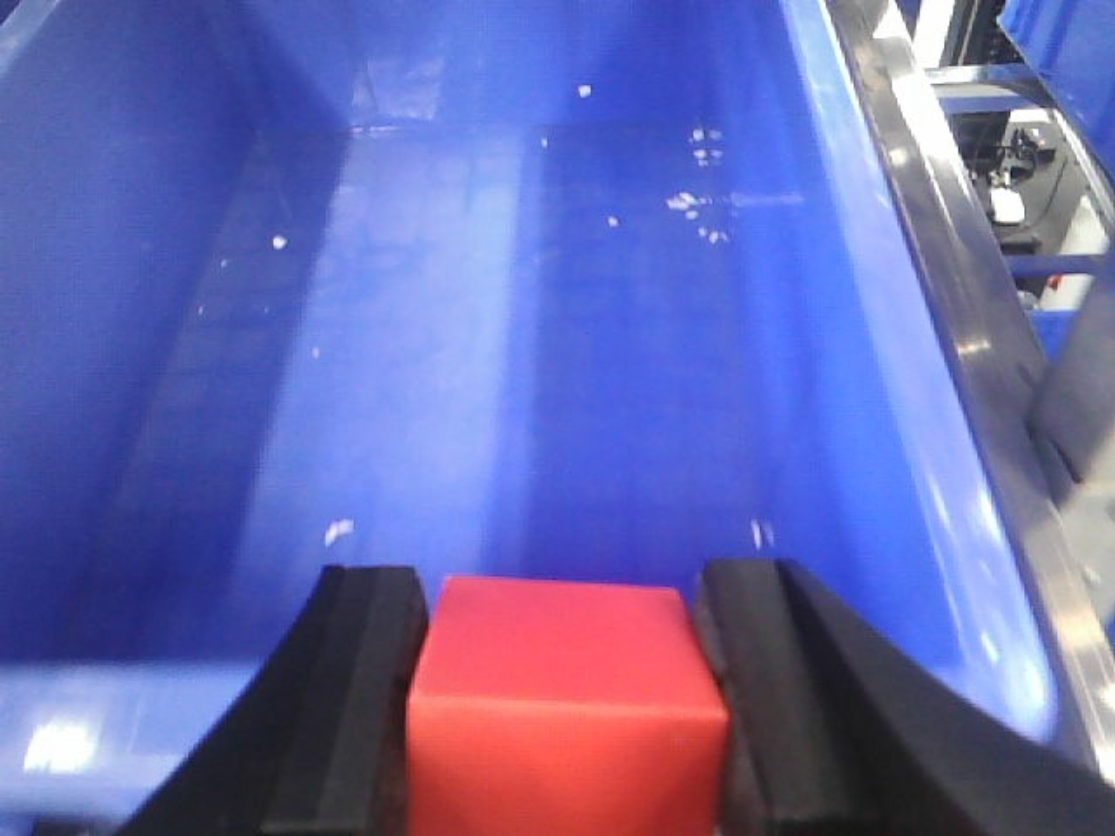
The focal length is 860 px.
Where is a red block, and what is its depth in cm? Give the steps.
Location: (570, 714)
Opposite edges: (410, 706), (723, 706)
Size in pixels = 723 − 410 = 313 px
True size ≈ 3.2 cm
Depth = focal length × true size / size in pixels = 860 × 3.2 / 313 = 8.8 cm
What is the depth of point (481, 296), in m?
0.51
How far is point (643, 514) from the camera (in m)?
0.41
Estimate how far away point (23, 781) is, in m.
0.19
